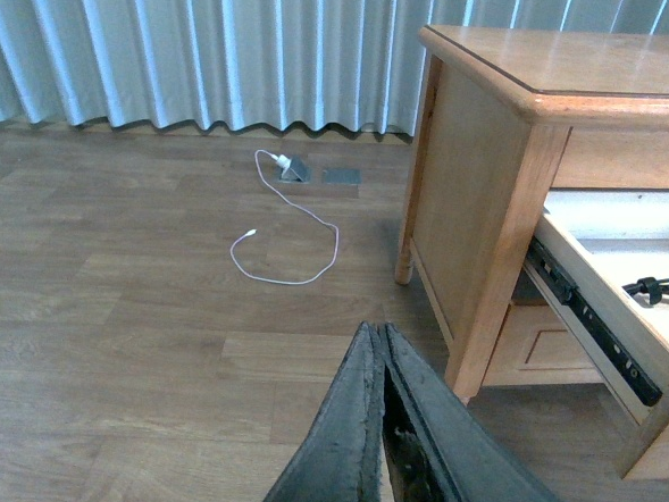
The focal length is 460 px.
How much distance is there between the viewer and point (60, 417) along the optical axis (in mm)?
696

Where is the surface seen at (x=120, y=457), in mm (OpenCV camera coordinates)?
(-310, 299, 645)

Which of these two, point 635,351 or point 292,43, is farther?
point 292,43

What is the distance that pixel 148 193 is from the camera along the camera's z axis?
1.349 m

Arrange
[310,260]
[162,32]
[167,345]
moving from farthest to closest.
[162,32] → [310,260] → [167,345]

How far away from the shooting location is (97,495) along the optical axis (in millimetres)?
597

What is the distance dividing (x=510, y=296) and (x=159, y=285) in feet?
2.426

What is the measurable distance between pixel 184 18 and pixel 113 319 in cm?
112.3

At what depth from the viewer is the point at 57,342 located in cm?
82.9

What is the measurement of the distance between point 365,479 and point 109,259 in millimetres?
1129

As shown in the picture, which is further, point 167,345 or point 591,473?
point 167,345

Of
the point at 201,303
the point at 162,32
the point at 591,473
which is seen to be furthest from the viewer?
the point at 162,32

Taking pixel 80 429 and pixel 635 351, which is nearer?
pixel 635 351

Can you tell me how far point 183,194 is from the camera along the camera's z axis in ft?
4.431

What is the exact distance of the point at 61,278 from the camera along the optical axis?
98.7 centimetres

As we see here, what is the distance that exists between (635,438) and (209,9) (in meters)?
1.657

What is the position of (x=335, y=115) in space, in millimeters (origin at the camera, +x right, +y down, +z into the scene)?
(4, -542, 1809)

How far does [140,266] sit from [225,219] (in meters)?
0.275

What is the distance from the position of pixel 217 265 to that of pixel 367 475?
1.031 m

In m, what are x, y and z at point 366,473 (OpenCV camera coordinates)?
(0.004, 0.031, 0.062)

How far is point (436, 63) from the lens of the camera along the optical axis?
2.304 ft

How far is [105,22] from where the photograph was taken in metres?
1.535

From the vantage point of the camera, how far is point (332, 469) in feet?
0.206
